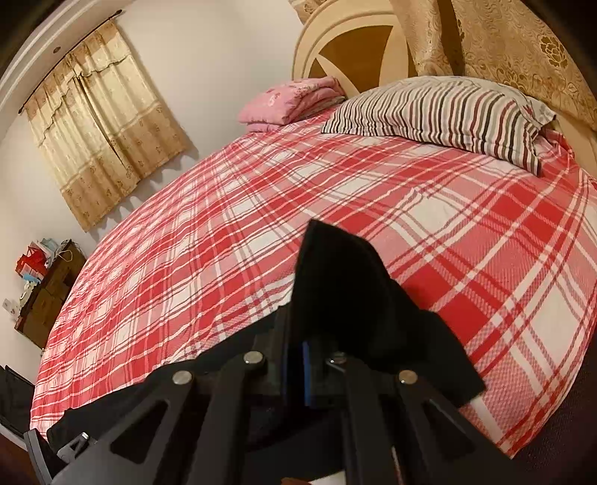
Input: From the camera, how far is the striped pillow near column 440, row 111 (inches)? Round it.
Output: About 11in.
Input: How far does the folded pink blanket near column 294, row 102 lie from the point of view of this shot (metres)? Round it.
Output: About 0.87m.
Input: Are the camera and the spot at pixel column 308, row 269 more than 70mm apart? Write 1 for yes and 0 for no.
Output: 1
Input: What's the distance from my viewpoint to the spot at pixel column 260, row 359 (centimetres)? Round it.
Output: About 7cm.
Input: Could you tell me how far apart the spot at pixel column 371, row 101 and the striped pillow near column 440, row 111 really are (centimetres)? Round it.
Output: About 23cm.
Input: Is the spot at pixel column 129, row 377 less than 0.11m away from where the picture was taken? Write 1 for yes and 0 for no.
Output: 0
